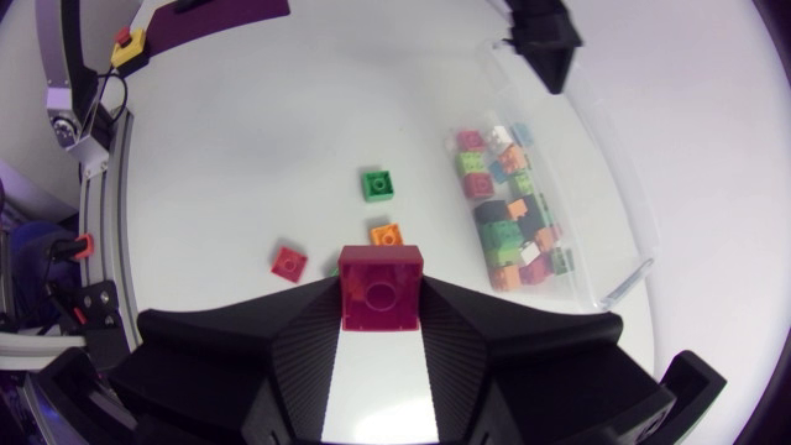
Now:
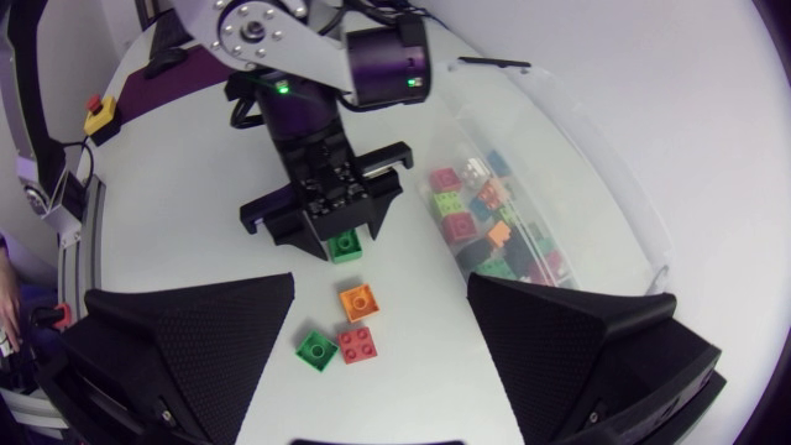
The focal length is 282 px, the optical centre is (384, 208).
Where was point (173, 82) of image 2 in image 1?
[207, 17]
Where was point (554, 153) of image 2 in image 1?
[571, 136]
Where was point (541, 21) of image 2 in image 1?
[579, 9]
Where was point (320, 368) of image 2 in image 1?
hidden
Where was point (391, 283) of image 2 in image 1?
[413, 226]
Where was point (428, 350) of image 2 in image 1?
hidden
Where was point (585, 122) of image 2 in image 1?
[603, 117]
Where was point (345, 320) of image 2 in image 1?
hidden
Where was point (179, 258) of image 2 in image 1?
[215, 188]
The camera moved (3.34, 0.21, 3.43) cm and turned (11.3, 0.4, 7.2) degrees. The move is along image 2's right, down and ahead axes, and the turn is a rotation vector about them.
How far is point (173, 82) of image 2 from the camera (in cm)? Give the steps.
In image 1: (207, 17)
Lens distortion: too large to triangulate
Depth ≈ 43.6 cm
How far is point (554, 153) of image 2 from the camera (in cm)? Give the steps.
In image 1: (571, 136)
Lens distortion: too large to triangulate
Depth ≈ 30.4 cm
